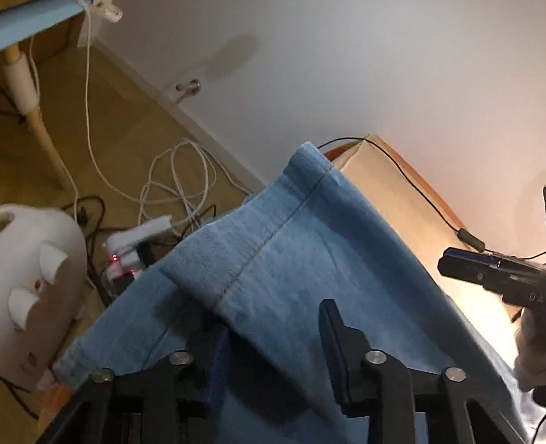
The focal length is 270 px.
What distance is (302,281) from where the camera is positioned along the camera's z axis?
0.133 metres

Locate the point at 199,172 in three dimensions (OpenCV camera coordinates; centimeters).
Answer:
(-19.8, -13.4, 70.5)

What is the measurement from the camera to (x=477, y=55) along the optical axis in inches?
13.23

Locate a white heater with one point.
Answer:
[16, 278]

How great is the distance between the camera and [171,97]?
2.530ft

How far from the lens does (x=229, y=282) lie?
0.360 ft

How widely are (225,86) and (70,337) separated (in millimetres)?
678

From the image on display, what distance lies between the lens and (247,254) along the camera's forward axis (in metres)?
0.124

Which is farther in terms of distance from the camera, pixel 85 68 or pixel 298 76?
pixel 85 68

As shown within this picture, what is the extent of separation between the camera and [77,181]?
50.7 centimetres

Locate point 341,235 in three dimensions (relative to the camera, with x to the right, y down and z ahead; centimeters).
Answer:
(4.2, 0.8, 16.4)

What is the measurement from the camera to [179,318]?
104 millimetres

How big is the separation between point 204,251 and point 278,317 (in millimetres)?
43

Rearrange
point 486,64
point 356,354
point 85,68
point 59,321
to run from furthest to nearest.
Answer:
point 85,68 > point 486,64 > point 59,321 > point 356,354

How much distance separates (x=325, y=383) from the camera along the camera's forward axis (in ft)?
0.353

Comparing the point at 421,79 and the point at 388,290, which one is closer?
the point at 388,290

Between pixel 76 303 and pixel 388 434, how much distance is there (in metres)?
0.410

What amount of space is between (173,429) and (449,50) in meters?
0.617
